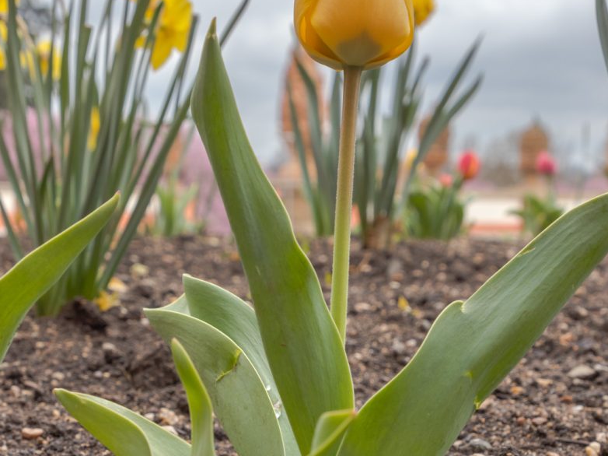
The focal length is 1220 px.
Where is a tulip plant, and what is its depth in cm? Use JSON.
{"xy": [304, 335], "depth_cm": 40.0}
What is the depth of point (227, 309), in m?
0.46
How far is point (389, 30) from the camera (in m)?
0.40
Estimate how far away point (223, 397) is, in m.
0.43
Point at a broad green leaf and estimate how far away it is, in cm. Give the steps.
Pixel: (270, 260)
Endpoints: (207, 36), (309, 448)
Span in pixels = sqrt((309 - 207)^2 + (448 - 36)^2) = 424 px
True span: about 13.7 cm
Distance = focal length * true span / span in pixels = 1220 * 13.7 / 424 = 39.4 cm
